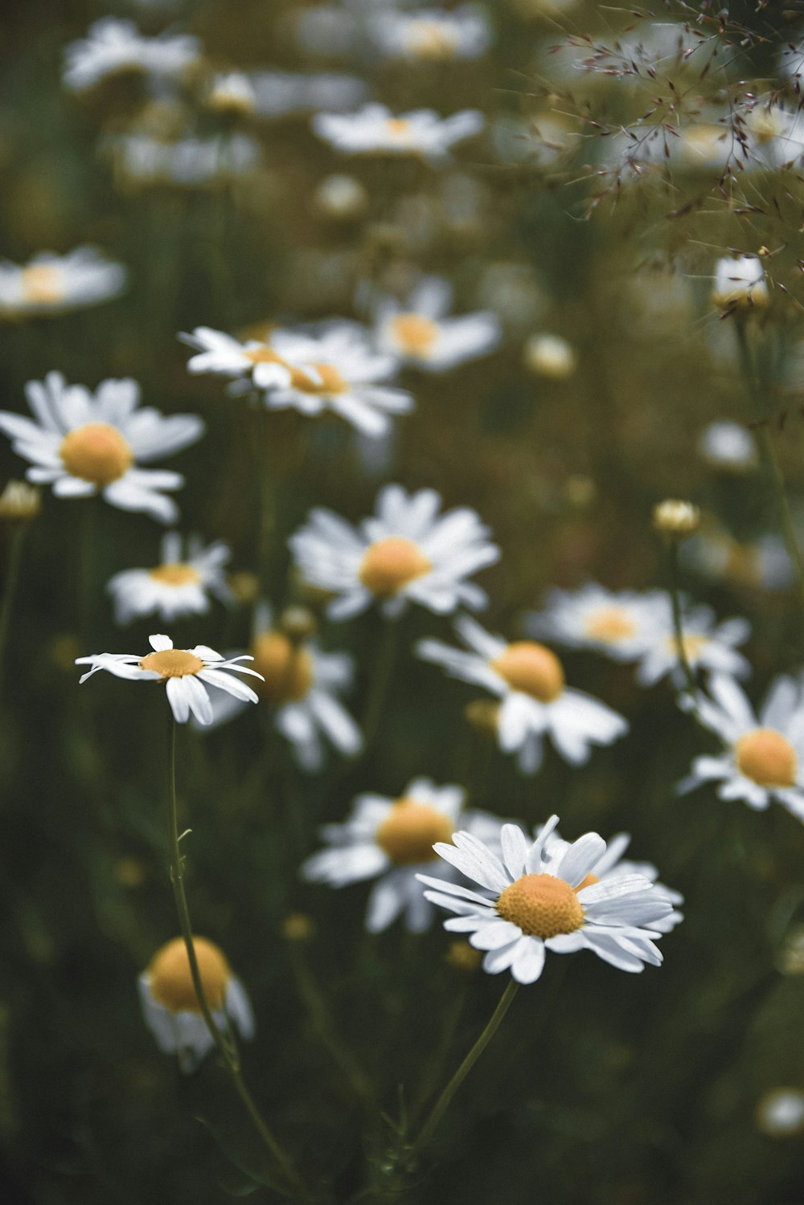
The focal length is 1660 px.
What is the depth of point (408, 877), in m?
0.362
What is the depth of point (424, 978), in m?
0.381
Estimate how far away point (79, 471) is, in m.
0.347
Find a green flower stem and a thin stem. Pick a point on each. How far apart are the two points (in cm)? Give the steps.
Green flower stem: at (463, 1070), depth ≈ 25.3 cm
Thin stem: at (204, 1006), depth ≈ 27.5 cm
Difference across the image ≈ 4.3 cm
Depth difference = 27.5 − 25.3 = 2.2 cm
Straight-line distance = √(difference across the image² + depth difference²) = √(4.3² + 2.2²) = 4.8 cm
